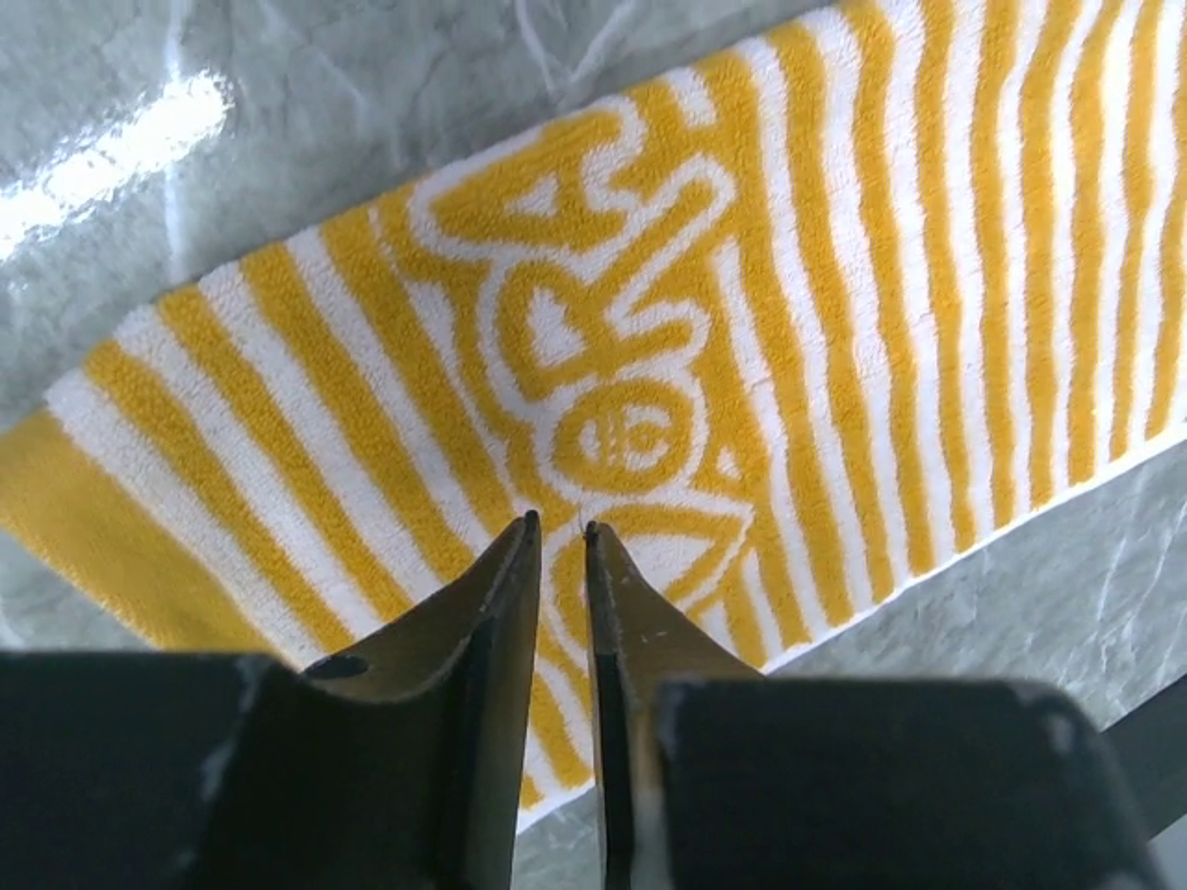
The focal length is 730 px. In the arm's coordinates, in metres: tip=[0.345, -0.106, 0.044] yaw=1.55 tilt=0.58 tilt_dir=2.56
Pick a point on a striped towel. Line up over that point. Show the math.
Striped towel: at (802, 314)
Where the gripper would land: (528, 479)
Gap right in the image ≈ 0.070 m
Gap up in the image ≈ 0.036 m
Image right, in the arm's axes = (cos(yaw), sin(yaw)) = (cos(1.55), sin(1.55)) = (0.021, 1.000)
Image up, in the arm's axes = (-sin(yaw), cos(yaw)) = (-1.000, 0.021)
Move = gap right * image right + gap up * image up = 0.070 * (0.021, 1.000) + 0.036 * (-1.000, 0.021) = (-0.035, 0.071) m
New position = tip + move = (0.345, -0.106) + (-0.035, 0.071) = (0.310, -0.035) m
Length of the move = sqrt((-0.035)^2 + 0.071^2) = 0.079 m
Lined up before moving (within 0.02 m)? 0.079 >= 0.02, so no
